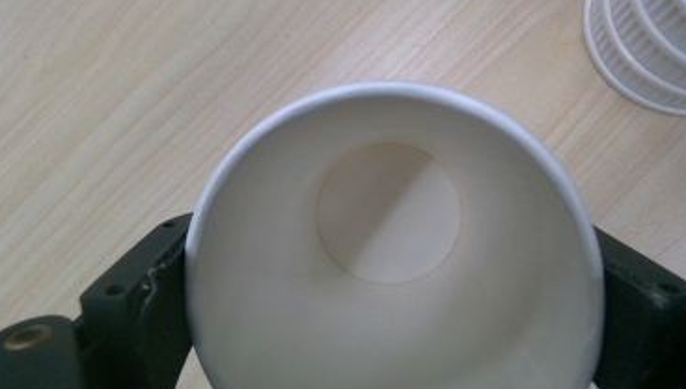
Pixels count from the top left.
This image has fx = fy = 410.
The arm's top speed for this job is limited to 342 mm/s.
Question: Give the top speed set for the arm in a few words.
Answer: 342 mm/s

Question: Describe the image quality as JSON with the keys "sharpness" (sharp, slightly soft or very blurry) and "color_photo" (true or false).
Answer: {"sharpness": "slightly soft", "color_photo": true}

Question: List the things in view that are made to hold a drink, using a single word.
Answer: Cup

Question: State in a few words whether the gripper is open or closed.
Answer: Closed around a white cup

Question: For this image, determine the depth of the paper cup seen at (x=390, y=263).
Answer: 5.0 inches

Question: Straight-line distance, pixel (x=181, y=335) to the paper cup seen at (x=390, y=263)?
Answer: 2.8 inches

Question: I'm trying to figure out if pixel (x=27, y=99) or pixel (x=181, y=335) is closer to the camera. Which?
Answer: Pixel (x=181, y=335)

